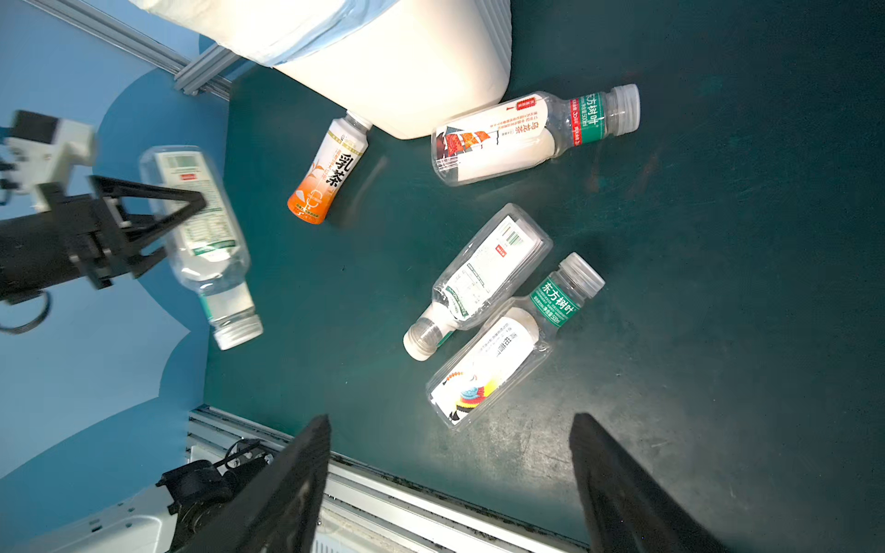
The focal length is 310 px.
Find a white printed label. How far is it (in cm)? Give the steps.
Pixel: (508, 244)
Opposite edges: (450, 309), (523, 229)
Span in pixels = √((523 - 450)² + (309 - 229)²) = 108 px
True span ≈ 11.3 cm
Distance from the camera = focal length × true span / span in pixels = 310 × 11.3 / 108 = 32.4 cm
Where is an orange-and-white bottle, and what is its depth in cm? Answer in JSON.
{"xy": [345, 143], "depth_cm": 45.5}
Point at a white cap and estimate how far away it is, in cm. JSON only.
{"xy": [625, 93], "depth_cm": 27.9}
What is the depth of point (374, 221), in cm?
47.4
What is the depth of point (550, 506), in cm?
31.3
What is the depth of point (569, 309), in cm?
28.3
